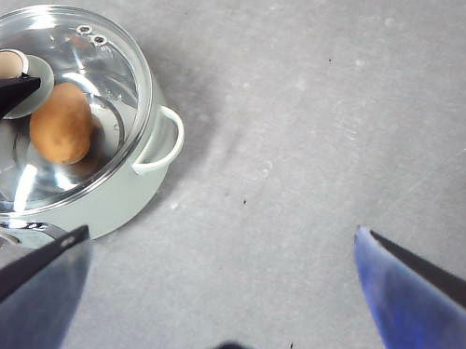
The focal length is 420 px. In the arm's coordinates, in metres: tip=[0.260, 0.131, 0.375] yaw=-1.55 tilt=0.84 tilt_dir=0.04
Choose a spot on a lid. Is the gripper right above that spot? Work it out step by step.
Lid: at (5, 177)
Spot straight below the gripper: (227, 330)
Error right in the picture ≈ -0.255 m
Error up in the picture ≈ 0.159 m
Picture right, in the arm's axes = (cos(yaw), sin(yaw)) = (cos(-1.55), sin(-1.55)) = (0.021, -1.000)
Picture up, in the arm's axes = (-sin(yaw), cos(yaw)) = (1.000, 0.021)
Move = error right × picture right + error up × picture up = -0.255 × (0.021, -1.000) + 0.159 × (1.000, 0.021) = (0.154, 0.258) m
New position = tip + move = (0.260, 0.131) + (0.154, 0.258) = (0.414, 0.389) m
Distance to move = √(0.154² + 0.258²) = 0.300 m
Lined up (within 0.02 m)? 0.300 ≥ 0.02, so no
